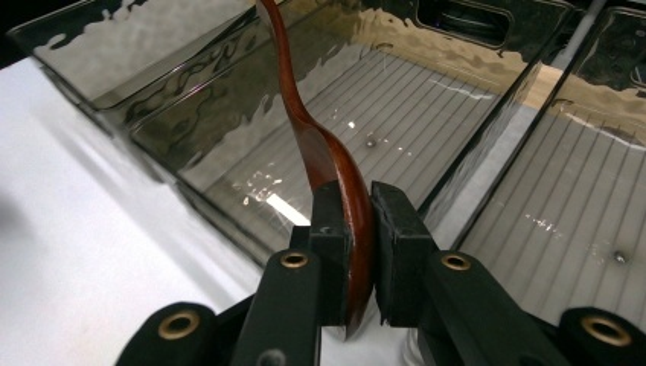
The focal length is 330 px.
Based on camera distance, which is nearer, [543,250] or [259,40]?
[543,250]

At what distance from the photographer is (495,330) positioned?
0.052 metres

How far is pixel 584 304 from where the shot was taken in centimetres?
17.9

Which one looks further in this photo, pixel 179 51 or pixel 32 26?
pixel 179 51

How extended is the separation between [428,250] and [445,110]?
0.763 feet

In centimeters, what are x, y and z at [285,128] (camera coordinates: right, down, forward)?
(-3.0, -4.6, 27.8)

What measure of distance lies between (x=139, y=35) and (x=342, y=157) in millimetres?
330

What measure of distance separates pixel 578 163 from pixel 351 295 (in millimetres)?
238

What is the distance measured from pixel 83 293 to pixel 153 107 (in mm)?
127

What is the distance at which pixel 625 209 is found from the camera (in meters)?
0.211

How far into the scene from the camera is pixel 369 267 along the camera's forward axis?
8.3 cm

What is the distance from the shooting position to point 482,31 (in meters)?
0.274

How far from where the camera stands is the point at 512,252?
20.0 centimetres

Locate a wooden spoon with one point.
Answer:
[320,153]

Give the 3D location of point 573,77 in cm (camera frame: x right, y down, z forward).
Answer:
(19.8, -8.4, 25.8)

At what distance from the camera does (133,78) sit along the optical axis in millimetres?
340

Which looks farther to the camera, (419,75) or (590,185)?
(419,75)

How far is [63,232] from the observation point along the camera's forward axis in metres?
0.238
